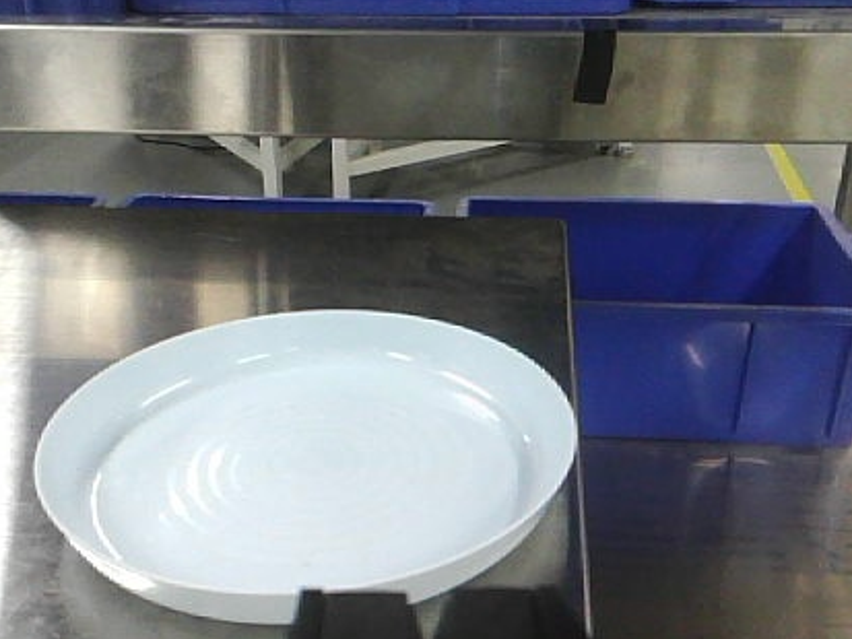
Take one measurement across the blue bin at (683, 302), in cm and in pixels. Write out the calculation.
Real size ≈ 25.9 cm
Endpoints: (680, 437), (686, 202)
Size in the image = sqrt((686 - 680)^2 + (437 - 202)^2) = 235 px
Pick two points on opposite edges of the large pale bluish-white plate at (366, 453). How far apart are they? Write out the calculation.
Real size ≈ 17.7 cm
Endpoints: (43, 505), (575, 421)
Size in the image = sqrt((575 - 43)^2 + (505 - 421)^2) = 539 px
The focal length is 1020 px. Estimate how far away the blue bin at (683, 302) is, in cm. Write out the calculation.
Distance from the camera = focal length * real size / size in the image = 1020 * 25.9 / 235 = 112.4 cm
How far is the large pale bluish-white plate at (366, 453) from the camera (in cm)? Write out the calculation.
Distance from the camera = focal length * real size / size in the image = 1020 * 17.7 / 539 = 33.5 cm
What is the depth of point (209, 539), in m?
0.329
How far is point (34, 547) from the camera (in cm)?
32.8
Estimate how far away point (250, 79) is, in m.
0.567
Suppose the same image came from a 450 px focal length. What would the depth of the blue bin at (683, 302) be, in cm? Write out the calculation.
Distance from the camera = focal length * real size / size in the image = 450 * 25.9 / 235 = 49.6 cm
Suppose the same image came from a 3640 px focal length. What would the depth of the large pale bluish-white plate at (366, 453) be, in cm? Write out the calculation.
Distance from the camera = focal length * real size / size in the image = 3640 * 17.7 / 539 = 119.5 cm
